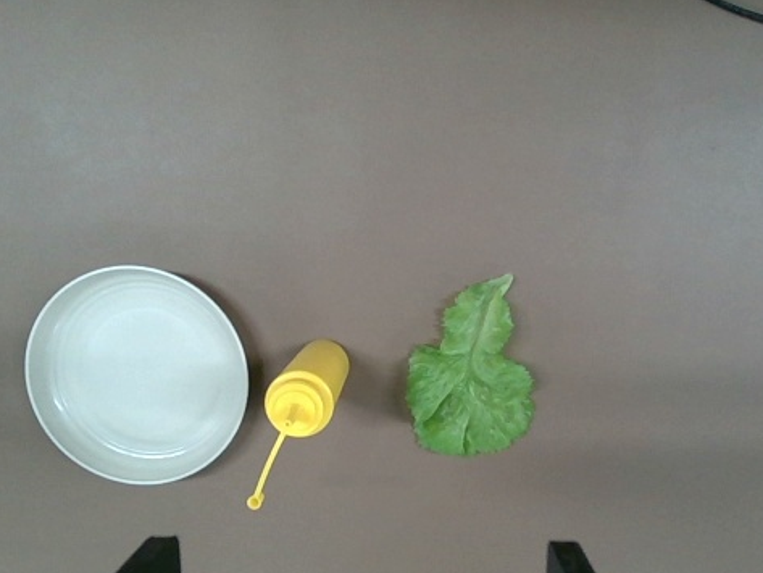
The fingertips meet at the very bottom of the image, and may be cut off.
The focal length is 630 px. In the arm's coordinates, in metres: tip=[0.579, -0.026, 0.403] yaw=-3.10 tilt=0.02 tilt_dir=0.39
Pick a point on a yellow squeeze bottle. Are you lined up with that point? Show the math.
Yellow squeeze bottle: pixel (304, 394)
Where the gripper would land: (401, 339)
Offset right in the image ≈ -0.063 m
Offset up in the image ≈ -0.015 m
Image right, in the arm's axes = (cos(yaw), sin(yaw)) = (cos(-3.10), sin(-3.10)) = (-0.999, -0.042)
Image up, in the arm's axes = (-sin(yaw), cos(yaw)) = (0.042, -0.999)
Move = offset right × image right + offset up × image up = -0.063 × (-0.999, -0.042) + (-0.015) × (0.042, -0.999) = (0.062, 0.018) m
Target = tip + move = (0.579, -0.026) + (0.062, 0.018) = (0.641, -0.008) m
Length of the move = √(0.062² + 0.018²) = 0.065 m
Lined up (within 0.02 m)? 0.065 ≥ 0.02, so no
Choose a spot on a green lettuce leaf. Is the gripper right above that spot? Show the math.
Green lettuce leaf: pixel (468, 394)
Where the gripper would land: (401, 339)
Offset right in the image ≈ 0.059 m
Offset up in the image ≈ -0.048 m
Image right, in the arm's axes = (cos(yaw), sin(yaw)) = (cos(-3.10), sin(-3.10)) = (-0.999, -0.042)
Image up, in the arm's axes = (-sin(yaw), cos(yaw)) = (0.042, -0.999)
Move = offset right × image right + offset up × image up = 0.059 × (-0.999, -0.042) + (-0.048) × (0.042, -0.999) = (-0.061, 0.045) m
Target = tip + move = (0.579, -0.026) + (-0.061, 0.045) = (0.518, 0.019) m
Length of the move = √((-0.061)² + 0.045²) = 0.076 m
Lined up (within 0.02 m)? 0.076 ≥ 0.02, so no
